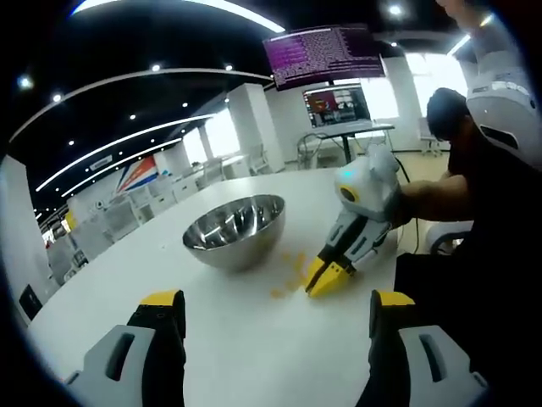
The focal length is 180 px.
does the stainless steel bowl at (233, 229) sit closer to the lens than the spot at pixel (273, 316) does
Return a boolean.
False

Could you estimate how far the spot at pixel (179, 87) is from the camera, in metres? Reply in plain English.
Along the camera's viewing axis, the spot at pixel (179, 87) is 2.764 metres out.

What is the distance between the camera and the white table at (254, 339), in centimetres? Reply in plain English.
The white table at (254, 339) sits 17.6 centimetres from the camera.

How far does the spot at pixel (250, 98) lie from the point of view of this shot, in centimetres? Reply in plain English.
In camera coordinates, the spot at pixel (250, 98) has a depth of 382.2 centimetres.

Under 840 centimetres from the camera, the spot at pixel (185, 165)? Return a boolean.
True

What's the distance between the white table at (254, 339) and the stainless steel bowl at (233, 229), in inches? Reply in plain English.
A straight line from the white table at (254, 339) to the stainless steel bowl at (233, 229) would be 9.1 inches long.

